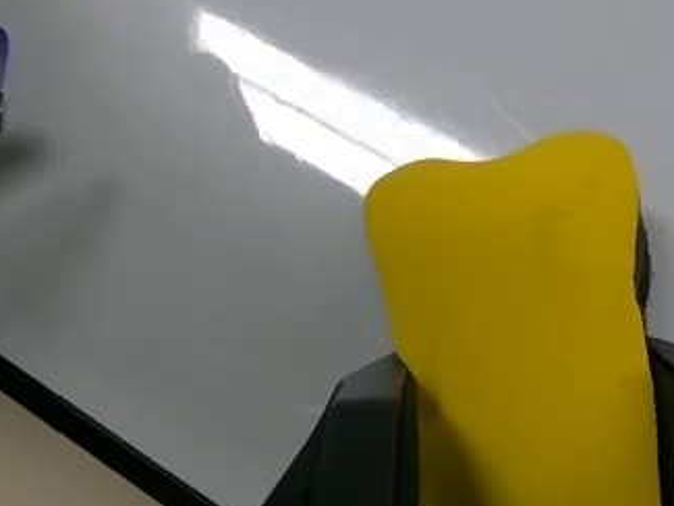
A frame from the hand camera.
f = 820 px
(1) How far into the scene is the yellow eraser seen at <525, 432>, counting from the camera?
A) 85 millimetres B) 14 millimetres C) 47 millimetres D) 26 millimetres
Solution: A
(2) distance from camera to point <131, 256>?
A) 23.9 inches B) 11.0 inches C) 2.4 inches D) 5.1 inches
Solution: D
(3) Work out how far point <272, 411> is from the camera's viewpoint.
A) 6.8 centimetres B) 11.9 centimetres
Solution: B
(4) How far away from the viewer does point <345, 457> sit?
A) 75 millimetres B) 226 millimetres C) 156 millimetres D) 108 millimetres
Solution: A
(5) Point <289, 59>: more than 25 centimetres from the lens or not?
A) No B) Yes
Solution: A
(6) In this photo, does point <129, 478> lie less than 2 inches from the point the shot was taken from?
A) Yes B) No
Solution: B
